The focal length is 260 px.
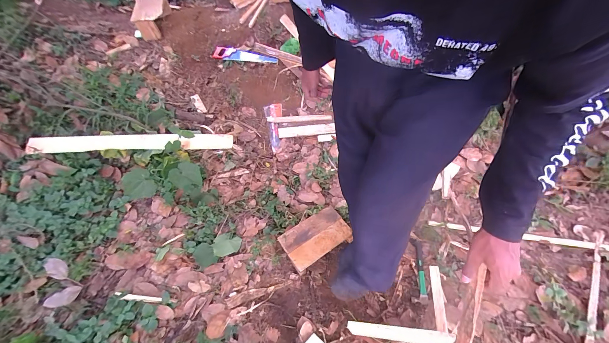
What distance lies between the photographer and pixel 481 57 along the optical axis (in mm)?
276

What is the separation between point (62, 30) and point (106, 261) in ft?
6.099

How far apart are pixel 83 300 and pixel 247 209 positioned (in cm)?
70.8

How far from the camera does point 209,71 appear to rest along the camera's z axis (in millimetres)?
1695

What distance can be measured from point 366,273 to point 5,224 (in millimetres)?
1571

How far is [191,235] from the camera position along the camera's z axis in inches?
46.14

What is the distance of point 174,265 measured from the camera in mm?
1093

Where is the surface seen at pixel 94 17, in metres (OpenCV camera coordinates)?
(-1.682, -1.236, 2.076)

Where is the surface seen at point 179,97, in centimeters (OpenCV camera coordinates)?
(-78.2, -46.4, 161.6)

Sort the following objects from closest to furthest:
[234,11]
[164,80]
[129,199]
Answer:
[129,199], [164,80], [234,11]

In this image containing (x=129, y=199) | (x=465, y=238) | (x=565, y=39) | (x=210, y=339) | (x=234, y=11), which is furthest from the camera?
(x=234, y=11)

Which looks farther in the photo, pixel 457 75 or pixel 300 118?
pixel 300 118

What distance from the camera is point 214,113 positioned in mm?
1513

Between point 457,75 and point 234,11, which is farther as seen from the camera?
point 234,11

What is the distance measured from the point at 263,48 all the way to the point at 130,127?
88.0 centimetres

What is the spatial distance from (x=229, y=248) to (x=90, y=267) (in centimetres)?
57.8

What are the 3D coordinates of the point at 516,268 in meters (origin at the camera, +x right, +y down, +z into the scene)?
(0.346, 0.158, 0.423)

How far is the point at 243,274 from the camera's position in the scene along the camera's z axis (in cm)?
103.9

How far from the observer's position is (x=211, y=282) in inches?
40.97

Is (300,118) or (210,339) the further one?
(300,118)

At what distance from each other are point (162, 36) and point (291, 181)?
4.911ft

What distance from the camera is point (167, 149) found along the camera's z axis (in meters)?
1.372

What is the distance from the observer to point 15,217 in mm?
1164
